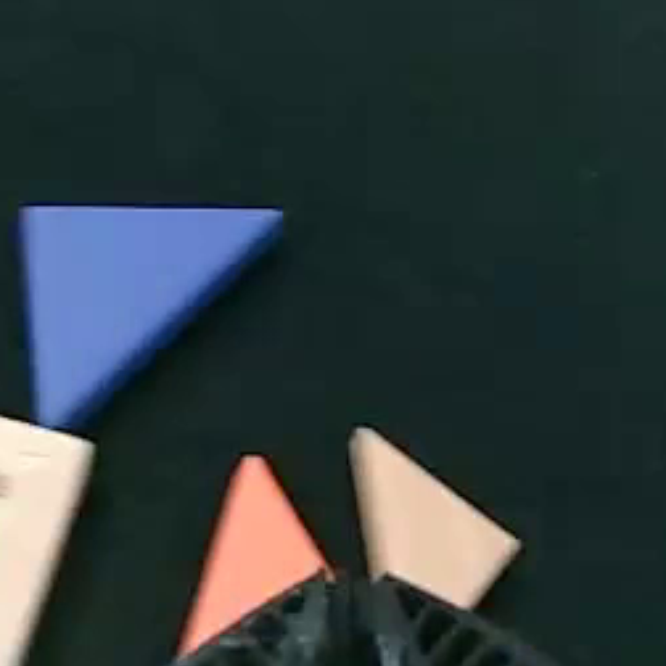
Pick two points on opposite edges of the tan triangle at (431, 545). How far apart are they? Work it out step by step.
Physical size ≈ 2.9 cm
Edge pixels: (355, 487), (487, 589)
Size in pixels = √((487 − 355)² + (589 − 487)²) = 167 px
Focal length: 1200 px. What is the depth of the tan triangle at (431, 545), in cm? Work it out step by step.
Depth = focal length × physical size ÷ size in pixels = 1200 × 2.9 ÷ 167 = 20.8 cm
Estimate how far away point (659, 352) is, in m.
0.25
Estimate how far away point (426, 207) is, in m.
0.25
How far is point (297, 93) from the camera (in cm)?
25.3
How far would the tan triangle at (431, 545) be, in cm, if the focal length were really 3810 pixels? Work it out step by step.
Depth = focal length × physical size ÷ size in pixels = 3810 × 2.9 ÷ 167 = 66.2 cm
